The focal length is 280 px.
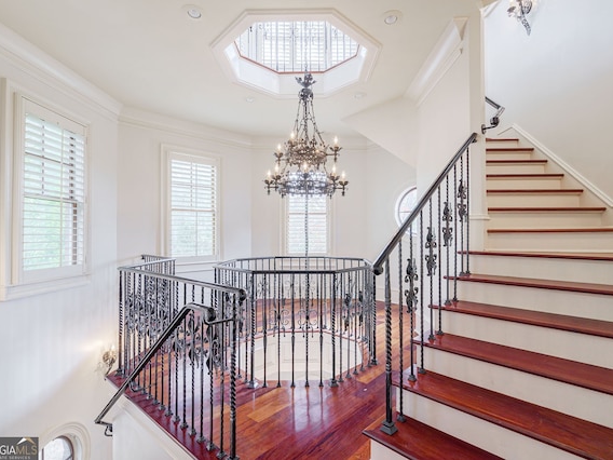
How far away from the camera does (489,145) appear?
12.2 ft

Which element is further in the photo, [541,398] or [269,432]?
[269,432]

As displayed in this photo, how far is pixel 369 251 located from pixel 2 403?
588 cm

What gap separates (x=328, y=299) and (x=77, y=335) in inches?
172

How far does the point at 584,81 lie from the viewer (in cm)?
306

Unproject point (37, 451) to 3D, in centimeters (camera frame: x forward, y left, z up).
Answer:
(316, 290, -239)

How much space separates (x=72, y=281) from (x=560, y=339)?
200 inches

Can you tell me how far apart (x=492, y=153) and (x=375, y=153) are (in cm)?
307

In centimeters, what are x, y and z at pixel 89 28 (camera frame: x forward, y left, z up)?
(304, 227, 210)

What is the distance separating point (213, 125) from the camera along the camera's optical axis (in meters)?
5.84

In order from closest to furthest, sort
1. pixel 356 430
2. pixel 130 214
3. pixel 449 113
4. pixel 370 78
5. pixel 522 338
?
pixel 522 338 < pixel 356 430 < pixel 449 113 < pixel 370 78 < pixel 130 214

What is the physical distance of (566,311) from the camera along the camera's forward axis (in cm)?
175

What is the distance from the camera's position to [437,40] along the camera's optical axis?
318 centimetres

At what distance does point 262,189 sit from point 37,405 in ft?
15.8

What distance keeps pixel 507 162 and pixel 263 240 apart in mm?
4820

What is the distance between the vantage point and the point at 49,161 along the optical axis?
359 cm

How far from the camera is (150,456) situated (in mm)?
2316

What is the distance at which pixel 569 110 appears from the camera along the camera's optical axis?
3212 mm

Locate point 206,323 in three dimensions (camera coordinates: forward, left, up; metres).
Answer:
(1.73, 0.60, -0.56)

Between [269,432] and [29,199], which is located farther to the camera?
[29,199]

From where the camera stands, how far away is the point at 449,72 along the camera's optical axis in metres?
3.26

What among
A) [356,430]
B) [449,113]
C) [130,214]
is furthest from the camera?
[130,214]

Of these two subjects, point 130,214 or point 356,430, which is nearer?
point 356,430
